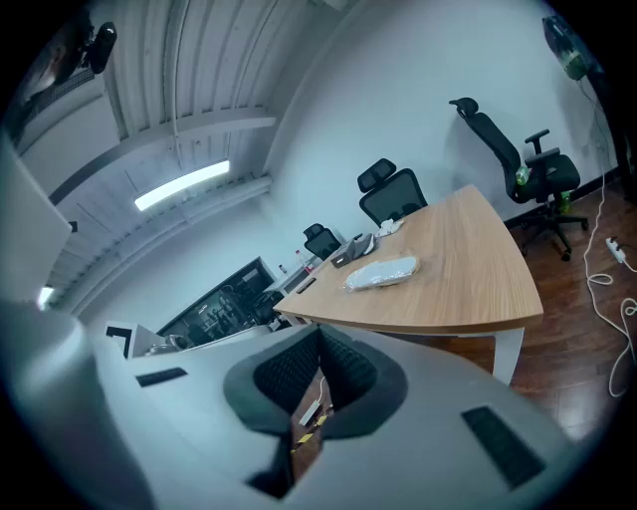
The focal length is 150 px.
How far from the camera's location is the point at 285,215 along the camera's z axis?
3.035 m

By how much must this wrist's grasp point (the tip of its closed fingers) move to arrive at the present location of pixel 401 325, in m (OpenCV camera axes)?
(0.171, 0.090, 0.151)

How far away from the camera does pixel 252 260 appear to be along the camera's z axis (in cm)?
285.8

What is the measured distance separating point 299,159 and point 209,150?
1.400m

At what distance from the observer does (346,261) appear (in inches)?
33.09

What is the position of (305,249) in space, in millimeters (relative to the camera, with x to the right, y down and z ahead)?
(-272, -66, 3179)

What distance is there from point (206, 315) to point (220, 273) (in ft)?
2.783

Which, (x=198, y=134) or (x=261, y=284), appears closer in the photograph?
(x=198, y=134)

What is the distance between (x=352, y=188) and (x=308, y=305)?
1.639 metres

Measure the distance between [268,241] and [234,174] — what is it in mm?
1552

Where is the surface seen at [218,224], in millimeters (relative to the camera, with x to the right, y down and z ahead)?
(-1985, -560, 2670)

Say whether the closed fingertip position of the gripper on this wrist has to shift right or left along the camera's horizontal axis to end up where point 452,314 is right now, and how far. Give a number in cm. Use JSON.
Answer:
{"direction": "right", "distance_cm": 23.3}

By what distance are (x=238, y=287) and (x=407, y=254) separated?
3.018 m

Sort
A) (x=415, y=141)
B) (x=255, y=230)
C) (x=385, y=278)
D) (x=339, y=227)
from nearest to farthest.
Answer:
1. (x=385, y=278)
2. (x=415, y=141)
3. (x=339, y=227)
4. (x=255, y=230)

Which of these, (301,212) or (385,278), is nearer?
(385,278)

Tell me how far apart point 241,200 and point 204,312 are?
7.300 ft

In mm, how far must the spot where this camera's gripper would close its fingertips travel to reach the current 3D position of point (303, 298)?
739

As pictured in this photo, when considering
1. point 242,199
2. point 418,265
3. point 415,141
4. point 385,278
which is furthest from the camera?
point 242,199

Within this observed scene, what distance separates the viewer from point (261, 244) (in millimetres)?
3007

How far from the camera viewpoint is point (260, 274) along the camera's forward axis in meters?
3.028

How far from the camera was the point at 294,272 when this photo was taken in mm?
2387

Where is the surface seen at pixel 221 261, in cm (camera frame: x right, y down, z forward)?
(-183.0, 16.8, 257.7)

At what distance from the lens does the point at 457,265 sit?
0.263m

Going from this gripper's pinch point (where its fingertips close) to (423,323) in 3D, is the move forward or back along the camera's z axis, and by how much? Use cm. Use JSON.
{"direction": "forward", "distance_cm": 11.8}

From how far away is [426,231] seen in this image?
50.4 centimetres

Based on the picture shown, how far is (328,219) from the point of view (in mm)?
2363

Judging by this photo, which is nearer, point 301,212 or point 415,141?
point 415,141
